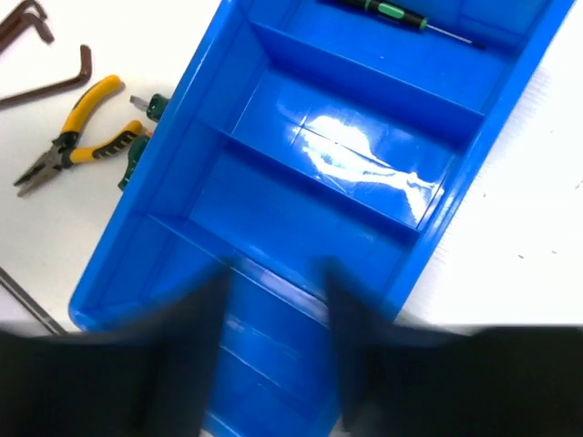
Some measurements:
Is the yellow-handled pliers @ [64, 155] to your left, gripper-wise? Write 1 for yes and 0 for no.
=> 1
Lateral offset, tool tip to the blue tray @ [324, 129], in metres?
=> 0.033 metres right to line up with the blue tray @ [324, 129].
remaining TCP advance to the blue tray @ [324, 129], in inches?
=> About 6.8 inches, forward only.
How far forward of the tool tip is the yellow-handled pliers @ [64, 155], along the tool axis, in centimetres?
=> I'd say 19.8 centimetres.
